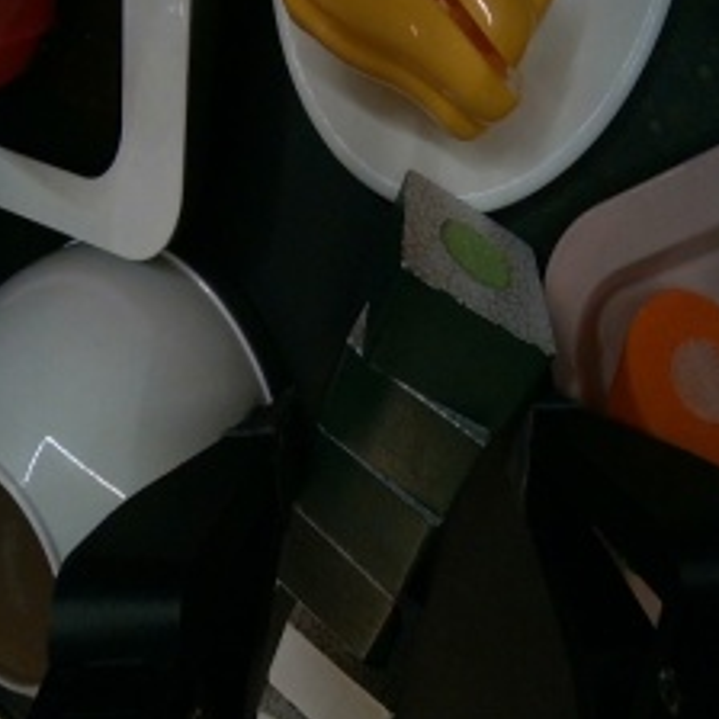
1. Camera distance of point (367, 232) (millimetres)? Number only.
154
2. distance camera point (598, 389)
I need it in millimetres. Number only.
132
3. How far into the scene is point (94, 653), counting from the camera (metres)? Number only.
0.072
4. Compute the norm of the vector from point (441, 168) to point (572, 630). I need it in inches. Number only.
3.5
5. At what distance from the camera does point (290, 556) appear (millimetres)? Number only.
129
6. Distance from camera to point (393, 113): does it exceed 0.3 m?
No
